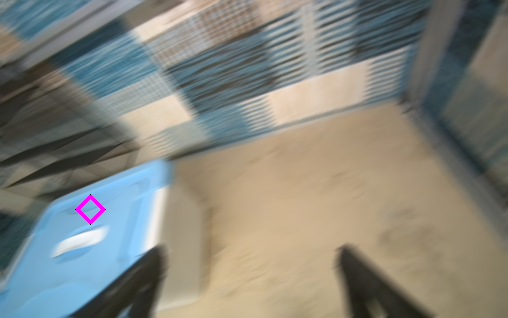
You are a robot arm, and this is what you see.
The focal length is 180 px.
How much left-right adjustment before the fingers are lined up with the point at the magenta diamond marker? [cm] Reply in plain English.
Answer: Best guess: 30.5 cm to the left.
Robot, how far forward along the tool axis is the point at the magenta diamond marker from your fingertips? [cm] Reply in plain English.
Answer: The point at the magenta diamond marker: 20.5 cm.
